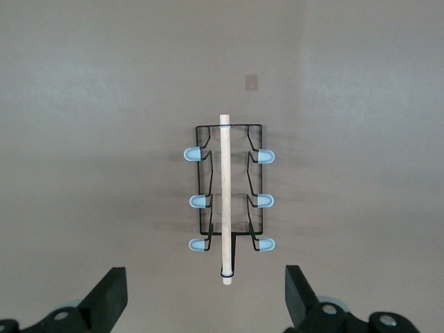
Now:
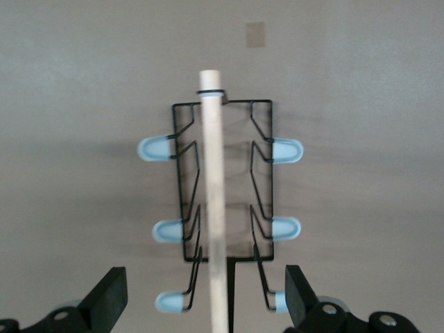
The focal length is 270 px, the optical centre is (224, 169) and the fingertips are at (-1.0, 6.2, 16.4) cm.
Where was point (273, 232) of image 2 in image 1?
[258, 202]
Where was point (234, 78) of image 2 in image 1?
[237, 110]
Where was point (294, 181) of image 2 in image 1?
[277, 179]
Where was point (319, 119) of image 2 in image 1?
[293, 137]
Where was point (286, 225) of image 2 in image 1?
[265, 198]
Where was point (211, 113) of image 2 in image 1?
[225, 140]
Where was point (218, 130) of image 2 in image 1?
[229, 151]
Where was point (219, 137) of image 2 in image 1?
[229, 155]
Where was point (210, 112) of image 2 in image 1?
[224, 139]
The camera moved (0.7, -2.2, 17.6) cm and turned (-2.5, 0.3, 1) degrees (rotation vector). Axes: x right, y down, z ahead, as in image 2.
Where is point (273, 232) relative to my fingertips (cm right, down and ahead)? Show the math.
In image 1: (258, 202)
Lens distortion: small
Corrected for the turn = (258, 202) rotated by (2.5, -0.3, -1) degrees = (257, 190)
Shift in y = 190 − 232 = -42 px
Pixels from centre = 190 − 169 = 21 px
Depth = (focal length × move down − pixels from centre × move ahead) ÷ shift = (270 × (-2.2) − 21 × 17.6) ÷ (-42) = (-594 − 369.6) ÷ (-42) = -963.6 ÷ (-42) = 22.9 cm
Right of the camera = (x − centre x) × depth ÷ focal length = (273 − 224) × 22.9 ÷ 270 = 4.2 cm
Down from the camera = (y − centre y) × depth ÷ focal length = (232 − 169) × 22.9 ÷ 270 = 5.3 cm
Offset = (right, down, depth) − fingertips = (4.2, 5.3, 22.9) − (-1.0, 6.2, 16.4) = (5.2, -0.9, 6.5) cm
Is that point where the fingertips would close? no
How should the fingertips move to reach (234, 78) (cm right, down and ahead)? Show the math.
In image 1: (237, 110)
Lens distortion: small
Corrected for the turn = (237, 110) rotated by (2.5, -0.3, -1) degrees = (235, 97)
Shift in y = 97 − 78 = 19 px
Pixels from centre = 97 − 169 = -72 px
Depth = (focal length × move down − pixels from centre × move ahead) ÷ shift = (270 × (-2.2) − (-72) × 17.6) ÷ 19 = (-594 − (-1267.2)) ÷ 19 = 673.2 ÷ 19 = 35.4 cm
Right of the camera = (x − centre x) × depth ÷ focal length = (234 − 224) × 35.4 ÷ 270 = 1.3 cm
Down from the camera = (y − centre y) × depth ÷ focal length = (78 − 169) × 35.4 ÷ 270 = -11.9 cm
Offset = (right, down, depth) − fingertips = (1.3, -11.9, 35.4) − (-1.0, 6.2, 16.4) = (2.3, -18.1, 19.0) cm
Is that point where the fingertips would close? no
